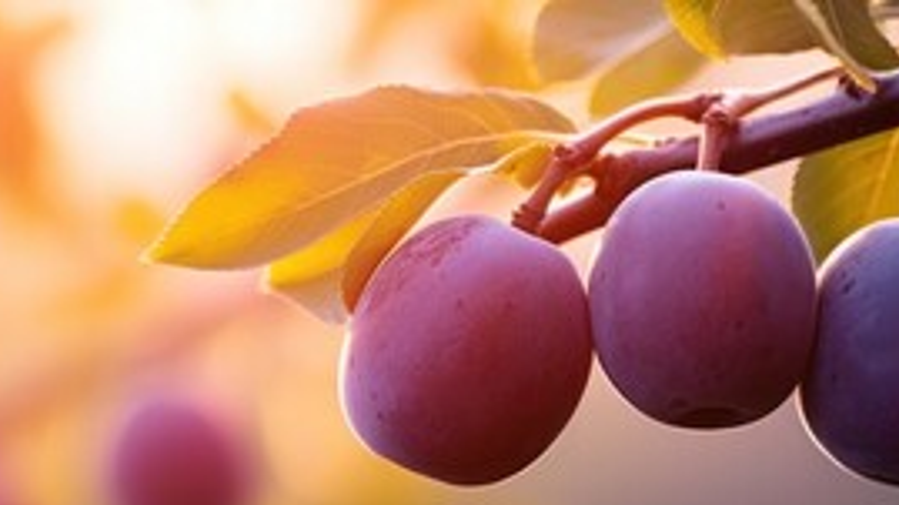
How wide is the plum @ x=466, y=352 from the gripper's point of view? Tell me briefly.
It's about 4.5 centimetres across.
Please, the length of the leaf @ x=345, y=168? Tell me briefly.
I'd put the leaf @ x=345, y=168 at 7.5 centimetres.
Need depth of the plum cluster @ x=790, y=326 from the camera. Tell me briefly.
I'd estimate 58.5 centimetres.
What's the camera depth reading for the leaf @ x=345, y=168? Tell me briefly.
It's about 62.0 centimetres away.
